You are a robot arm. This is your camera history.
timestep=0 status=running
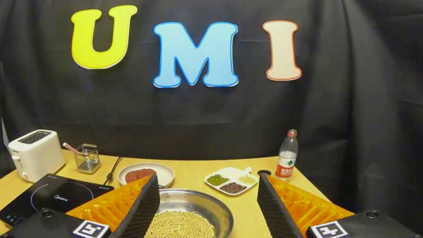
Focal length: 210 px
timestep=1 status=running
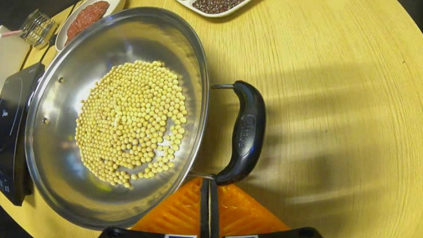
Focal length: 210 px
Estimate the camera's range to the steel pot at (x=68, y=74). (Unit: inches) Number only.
9.7
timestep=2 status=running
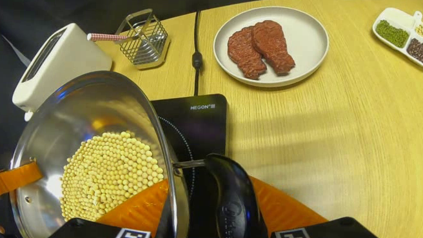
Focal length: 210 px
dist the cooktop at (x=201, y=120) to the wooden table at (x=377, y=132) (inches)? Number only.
9.7
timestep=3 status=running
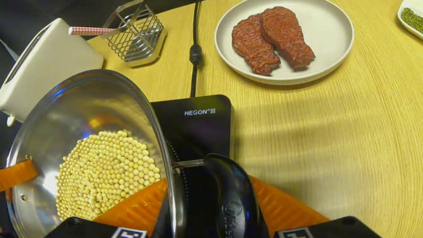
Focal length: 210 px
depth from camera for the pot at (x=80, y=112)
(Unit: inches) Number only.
8.4
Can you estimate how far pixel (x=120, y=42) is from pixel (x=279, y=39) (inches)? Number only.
11.6
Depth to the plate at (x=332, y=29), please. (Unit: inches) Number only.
9.7
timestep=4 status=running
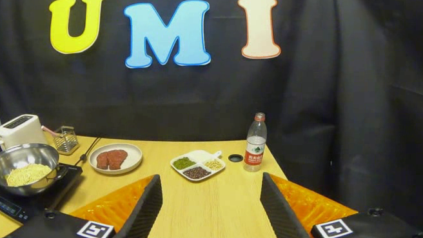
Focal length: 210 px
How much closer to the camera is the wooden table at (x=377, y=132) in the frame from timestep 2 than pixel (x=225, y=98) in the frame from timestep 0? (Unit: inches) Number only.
25.0
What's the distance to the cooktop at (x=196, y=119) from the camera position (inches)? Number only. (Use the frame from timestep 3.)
8.0
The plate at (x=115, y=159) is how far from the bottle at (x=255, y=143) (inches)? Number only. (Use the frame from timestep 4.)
19.4
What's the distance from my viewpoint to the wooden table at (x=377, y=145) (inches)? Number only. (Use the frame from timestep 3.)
6.8
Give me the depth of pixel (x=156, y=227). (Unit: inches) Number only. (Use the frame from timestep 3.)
3.2
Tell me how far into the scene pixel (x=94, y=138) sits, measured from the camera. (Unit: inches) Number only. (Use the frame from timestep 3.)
8.7
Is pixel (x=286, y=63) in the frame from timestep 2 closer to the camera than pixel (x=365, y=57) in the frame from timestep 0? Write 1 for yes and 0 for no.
1
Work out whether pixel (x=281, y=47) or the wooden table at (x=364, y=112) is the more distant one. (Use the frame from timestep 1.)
pixel (x=281, y=47)
